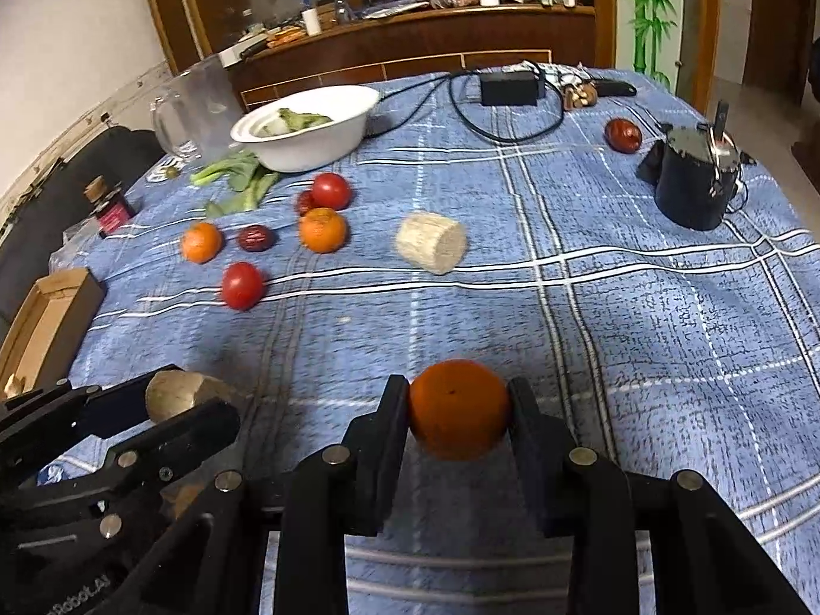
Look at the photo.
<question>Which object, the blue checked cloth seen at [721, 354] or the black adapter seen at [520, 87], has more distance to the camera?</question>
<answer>the black adapter</answer>
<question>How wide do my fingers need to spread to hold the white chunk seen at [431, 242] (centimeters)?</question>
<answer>roughly 4.0 centimeters</answer>
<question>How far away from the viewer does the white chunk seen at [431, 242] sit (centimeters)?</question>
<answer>roughly 19.2 centimeters</answer>
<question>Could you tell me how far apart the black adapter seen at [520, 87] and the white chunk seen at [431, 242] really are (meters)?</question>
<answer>roughly 0.278 meters</answer>
